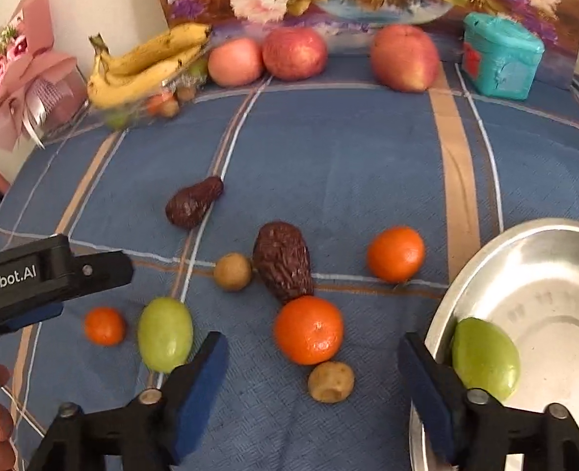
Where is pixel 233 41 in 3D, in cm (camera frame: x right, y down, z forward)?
(-7.4, -24.2, 31.6)

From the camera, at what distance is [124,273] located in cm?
13.7

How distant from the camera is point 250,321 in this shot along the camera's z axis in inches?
7.64

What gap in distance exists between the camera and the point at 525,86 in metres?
0.229

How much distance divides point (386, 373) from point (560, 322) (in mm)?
133

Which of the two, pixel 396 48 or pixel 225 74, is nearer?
pixel 396 48

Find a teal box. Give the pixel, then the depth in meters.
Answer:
(501, 55), 0.208 meters

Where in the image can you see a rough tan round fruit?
(330, 382)

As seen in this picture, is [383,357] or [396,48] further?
[396,48]

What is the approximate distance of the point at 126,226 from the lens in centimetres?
27.0

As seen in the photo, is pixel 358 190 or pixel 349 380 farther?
pixel 358 190

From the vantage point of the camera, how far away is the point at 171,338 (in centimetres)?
17.1

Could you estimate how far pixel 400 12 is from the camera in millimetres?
275

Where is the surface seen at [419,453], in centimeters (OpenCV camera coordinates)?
(6.0, 10.3, 10.5)

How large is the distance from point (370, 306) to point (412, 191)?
0.093 m

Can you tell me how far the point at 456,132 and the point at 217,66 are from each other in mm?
282

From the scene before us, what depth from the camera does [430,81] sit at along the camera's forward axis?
0.259 m

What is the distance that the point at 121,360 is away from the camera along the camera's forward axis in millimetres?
198

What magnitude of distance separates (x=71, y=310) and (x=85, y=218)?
0.115m
